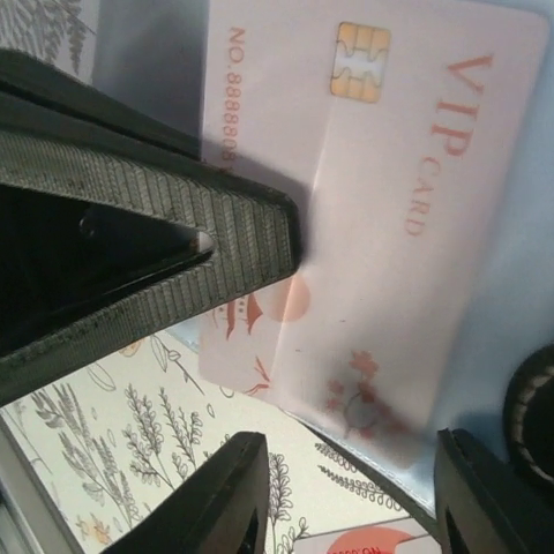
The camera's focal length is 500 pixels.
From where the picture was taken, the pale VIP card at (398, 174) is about 8.5 cm away.
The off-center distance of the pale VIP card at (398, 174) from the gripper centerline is 0.6 cm to the right.
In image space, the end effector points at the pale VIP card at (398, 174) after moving up.
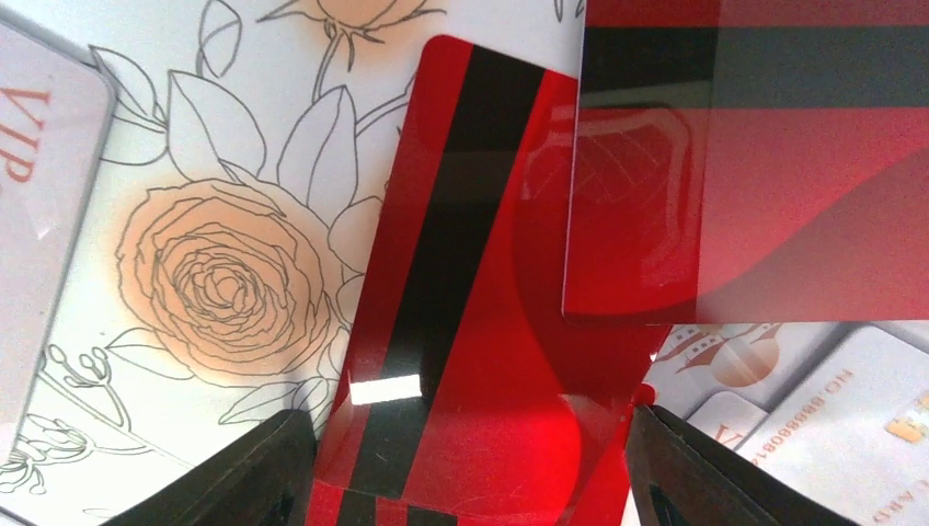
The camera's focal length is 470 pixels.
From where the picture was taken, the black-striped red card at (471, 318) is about 8.4 cm away.
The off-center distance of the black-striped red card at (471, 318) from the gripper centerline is 0.1 cm to the left.
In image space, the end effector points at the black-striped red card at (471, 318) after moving up.
